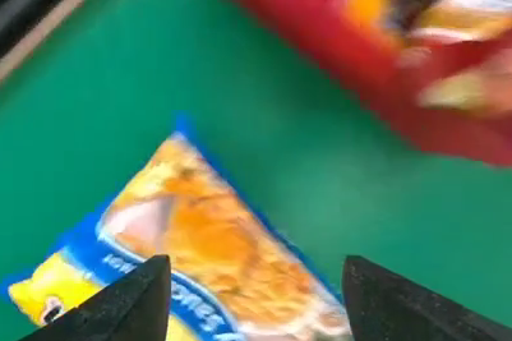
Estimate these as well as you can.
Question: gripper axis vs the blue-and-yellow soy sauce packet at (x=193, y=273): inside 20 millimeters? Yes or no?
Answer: no

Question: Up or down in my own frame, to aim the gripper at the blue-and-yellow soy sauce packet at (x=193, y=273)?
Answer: down

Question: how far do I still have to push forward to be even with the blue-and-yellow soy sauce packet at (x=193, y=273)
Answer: 63 millimeters

